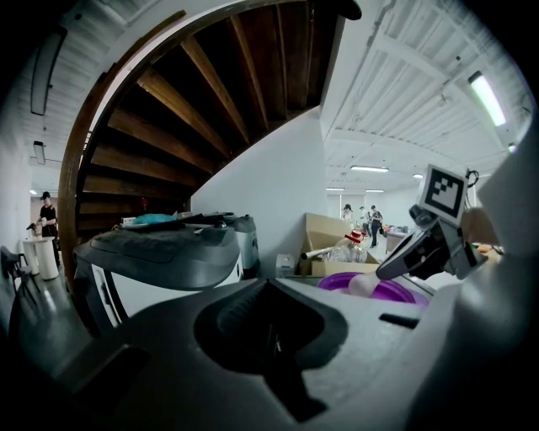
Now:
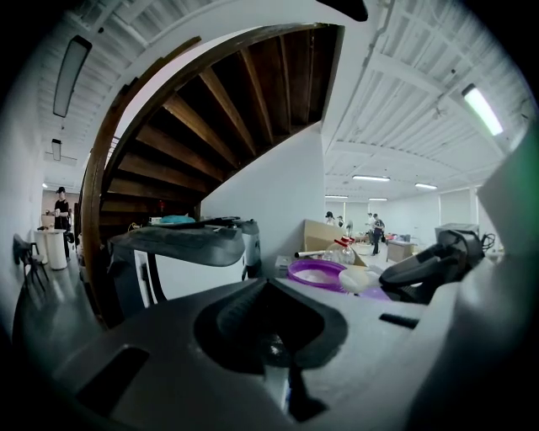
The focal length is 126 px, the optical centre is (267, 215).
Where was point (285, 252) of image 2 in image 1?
[285, 249]
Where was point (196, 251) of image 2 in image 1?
[163, 267]
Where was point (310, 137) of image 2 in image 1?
[308, 123]
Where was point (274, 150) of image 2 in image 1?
[269, 137]
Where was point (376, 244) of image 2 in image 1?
[375, 236]
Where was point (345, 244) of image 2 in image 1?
[357, 240]
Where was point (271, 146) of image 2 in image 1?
[266, 133]
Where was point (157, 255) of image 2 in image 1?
[112, 273]
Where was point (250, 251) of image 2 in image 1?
[246, 252]
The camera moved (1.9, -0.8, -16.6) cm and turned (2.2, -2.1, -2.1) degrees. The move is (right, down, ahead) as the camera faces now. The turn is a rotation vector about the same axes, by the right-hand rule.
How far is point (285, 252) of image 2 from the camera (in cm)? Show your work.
Same point in image 1: (285, 249)
Lens distortion: small
Corrected for the turn = (285, 249) rotated by (-2.2, 2.1, 2.1) degrees = (289, 255)
Parallax in x = 289 - 285 = 4 px, too small to triangulate
Estimated depth: about 159.2 cm
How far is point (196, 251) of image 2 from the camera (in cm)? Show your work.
Same point in image 1: (163, 267)
Lens distortion: too large to triangulate
Estimated depth: about 38.7 cm
